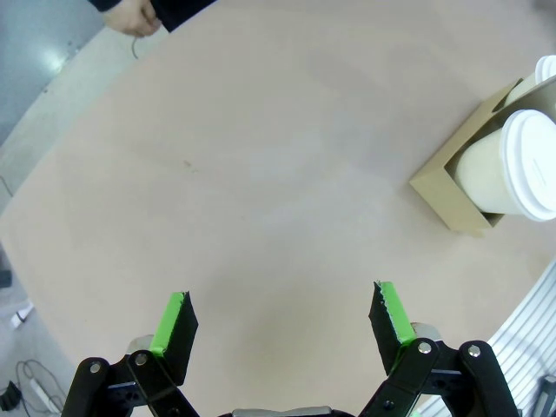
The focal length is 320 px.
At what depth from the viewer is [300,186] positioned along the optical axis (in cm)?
35.7

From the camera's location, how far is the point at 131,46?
51.20 inches

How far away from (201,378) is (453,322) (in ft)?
1.057

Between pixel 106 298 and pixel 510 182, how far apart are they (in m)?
0.442

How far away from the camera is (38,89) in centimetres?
129.9

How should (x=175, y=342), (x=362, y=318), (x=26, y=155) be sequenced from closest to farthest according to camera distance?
(x=175, y=342), (x=362, y=318), (x=26, y=155)

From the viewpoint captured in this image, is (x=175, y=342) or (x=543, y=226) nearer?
(x=175, y=342)

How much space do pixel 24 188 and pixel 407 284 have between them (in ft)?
1.793

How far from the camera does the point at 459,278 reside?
346 millimetres

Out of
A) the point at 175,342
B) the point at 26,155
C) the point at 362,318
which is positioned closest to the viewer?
the point at 175,342

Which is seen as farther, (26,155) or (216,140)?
(26,155)

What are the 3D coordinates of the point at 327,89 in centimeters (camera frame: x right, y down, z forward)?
(6.2, -15.1, 36.4)

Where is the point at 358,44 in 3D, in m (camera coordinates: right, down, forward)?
(0.107, -0.223, 0.367)

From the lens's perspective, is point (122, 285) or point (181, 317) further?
point (122, 285)

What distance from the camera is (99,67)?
51.11 inches

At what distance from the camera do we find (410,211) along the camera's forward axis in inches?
13.88

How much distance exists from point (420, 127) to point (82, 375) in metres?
0.404

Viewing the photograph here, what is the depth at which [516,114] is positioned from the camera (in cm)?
18.5

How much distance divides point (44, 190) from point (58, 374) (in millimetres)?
1503

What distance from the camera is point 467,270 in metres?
0.346

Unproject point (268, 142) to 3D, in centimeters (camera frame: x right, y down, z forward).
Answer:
(-1.1, -8.3, 36.0)

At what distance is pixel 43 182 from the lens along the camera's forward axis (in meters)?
0.363

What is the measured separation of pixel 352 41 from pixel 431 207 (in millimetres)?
238
